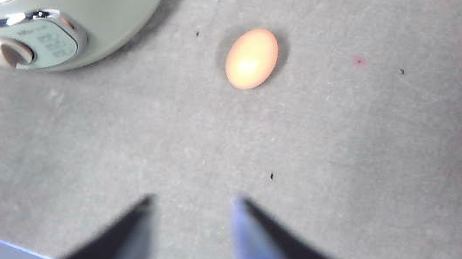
the egg width = 44 millimeters
depth at the egg = 351 millimeters
the knob distance to camera = 338 millimeters
